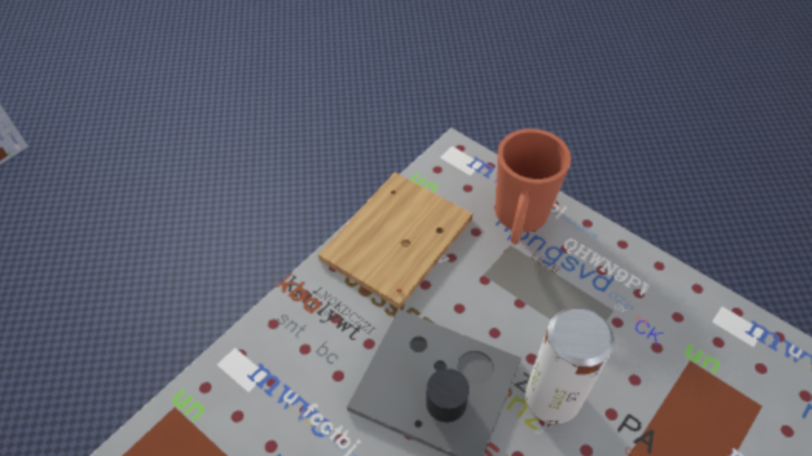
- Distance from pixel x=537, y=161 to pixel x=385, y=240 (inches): 7.5 inches
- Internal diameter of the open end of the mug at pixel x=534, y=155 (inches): 2.6 inches
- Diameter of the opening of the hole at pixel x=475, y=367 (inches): 1.4 inches
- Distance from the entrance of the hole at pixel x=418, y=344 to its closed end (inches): 0.3 inches
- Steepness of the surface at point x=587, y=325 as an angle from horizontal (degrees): 0°
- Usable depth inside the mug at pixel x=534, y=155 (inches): 3.5 inches
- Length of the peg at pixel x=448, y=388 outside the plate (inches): 1.3 inches
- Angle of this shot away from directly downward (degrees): 37°
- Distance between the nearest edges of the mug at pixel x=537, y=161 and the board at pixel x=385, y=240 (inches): 1.1 inches
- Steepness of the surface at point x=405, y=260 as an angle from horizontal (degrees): 0°
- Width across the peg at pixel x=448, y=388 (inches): 1.5 inches
